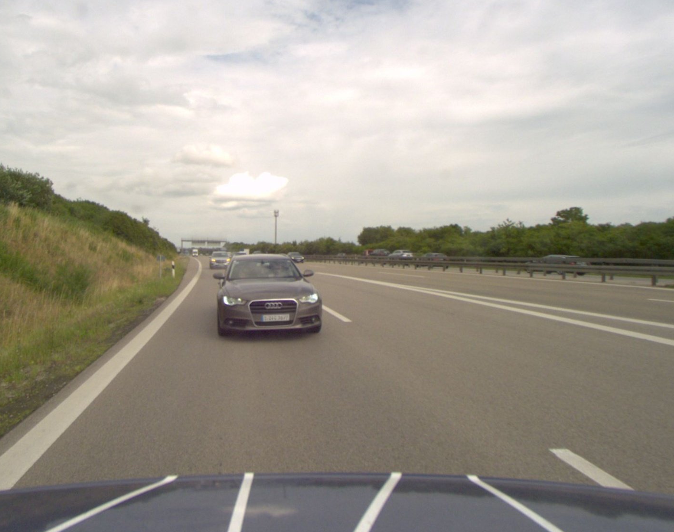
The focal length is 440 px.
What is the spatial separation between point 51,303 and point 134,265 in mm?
20100

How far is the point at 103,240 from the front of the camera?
36.1 metres

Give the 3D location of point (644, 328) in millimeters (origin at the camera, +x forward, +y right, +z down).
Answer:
(9846, 5699, 1180)

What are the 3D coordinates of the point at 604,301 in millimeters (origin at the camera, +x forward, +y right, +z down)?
(14368, 7355, 1008)

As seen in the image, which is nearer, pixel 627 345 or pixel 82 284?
pixel 627 345

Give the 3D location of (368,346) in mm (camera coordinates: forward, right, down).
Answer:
(7721, 422, 1362)

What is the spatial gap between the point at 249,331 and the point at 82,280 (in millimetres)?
10423

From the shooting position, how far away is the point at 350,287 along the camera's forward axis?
1897 cm

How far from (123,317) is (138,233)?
160ft

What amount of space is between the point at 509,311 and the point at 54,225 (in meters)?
27.7

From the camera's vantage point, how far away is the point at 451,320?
10.5 metres

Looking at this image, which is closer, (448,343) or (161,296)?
(448,343)

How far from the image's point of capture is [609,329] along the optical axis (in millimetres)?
9625

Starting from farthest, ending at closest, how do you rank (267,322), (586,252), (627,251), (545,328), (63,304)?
(586,252) > (627,251) > (63,304) > (545,328) > (267,322)

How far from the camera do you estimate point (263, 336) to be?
326 inches

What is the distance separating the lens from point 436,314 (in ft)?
37.7

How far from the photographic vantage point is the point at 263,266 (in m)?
9.24

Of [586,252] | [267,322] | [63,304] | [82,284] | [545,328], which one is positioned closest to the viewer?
[267,322]

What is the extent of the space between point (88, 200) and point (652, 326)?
7125cm

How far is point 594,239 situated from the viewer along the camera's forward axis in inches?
1811

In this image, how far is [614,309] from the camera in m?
12.5

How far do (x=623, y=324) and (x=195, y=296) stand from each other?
11934 millimetres

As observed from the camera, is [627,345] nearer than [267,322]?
No
